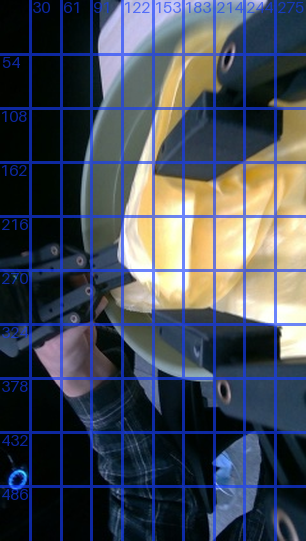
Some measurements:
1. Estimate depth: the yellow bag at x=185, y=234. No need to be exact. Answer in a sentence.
The range from the camera to the yellow bag at x=185, y=234 is 12 centimetres.
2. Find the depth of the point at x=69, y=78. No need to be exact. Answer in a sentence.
The camera sees the point at x=69, y=78 at a depth of 120 centimetres.
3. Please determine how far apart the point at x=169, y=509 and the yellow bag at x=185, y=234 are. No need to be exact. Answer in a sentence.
The estimated distance from the yellow bag at x=185, y=234 to the point at x=169, y=509 is 40 centimetres.
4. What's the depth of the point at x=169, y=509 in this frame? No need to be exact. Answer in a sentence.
From the lens, the point at x=169, y=509 is about 36 centimetres away.
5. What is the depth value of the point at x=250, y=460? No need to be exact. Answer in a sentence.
From the lens, the point at x=250, y=460 is about 116 centimetres away.
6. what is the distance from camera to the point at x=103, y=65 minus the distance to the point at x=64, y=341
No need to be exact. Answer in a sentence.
Subtracting the depth of the point at x=64, y=341 from that of the point at x=103, y=65 gives 32 centimetres.
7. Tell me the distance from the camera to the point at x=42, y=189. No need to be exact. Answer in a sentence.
The z-distance from the camera to the point at x=42, y=189 is 110 centimetres.
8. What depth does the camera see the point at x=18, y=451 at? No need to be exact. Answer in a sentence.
The point at x=18, y=451 lies at roughly 102 centimetres from the camera.
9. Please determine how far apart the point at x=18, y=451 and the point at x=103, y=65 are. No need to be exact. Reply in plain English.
Straight-line distance, the point at x=18, y=451 to the point at x=103, y=65: 124 centimetres.
